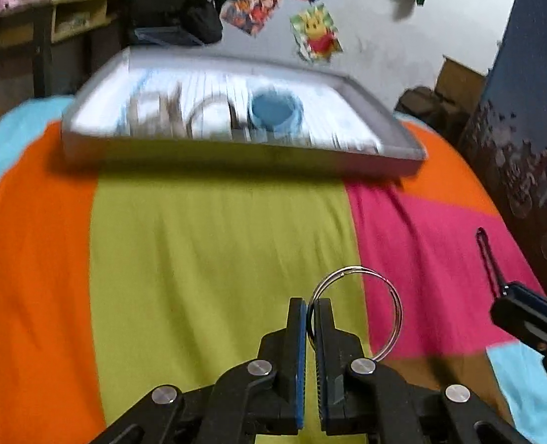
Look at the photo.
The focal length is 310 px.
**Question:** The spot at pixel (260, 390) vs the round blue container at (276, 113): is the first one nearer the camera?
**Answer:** Yes.

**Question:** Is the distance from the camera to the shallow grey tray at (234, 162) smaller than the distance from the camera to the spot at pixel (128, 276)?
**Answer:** No.

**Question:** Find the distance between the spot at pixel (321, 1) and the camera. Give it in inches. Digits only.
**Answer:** 64.3

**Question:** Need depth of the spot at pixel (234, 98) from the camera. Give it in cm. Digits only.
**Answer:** 34.3

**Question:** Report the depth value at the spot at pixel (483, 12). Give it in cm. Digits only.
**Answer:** 164.2

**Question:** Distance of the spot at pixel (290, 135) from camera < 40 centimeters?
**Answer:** Yes.

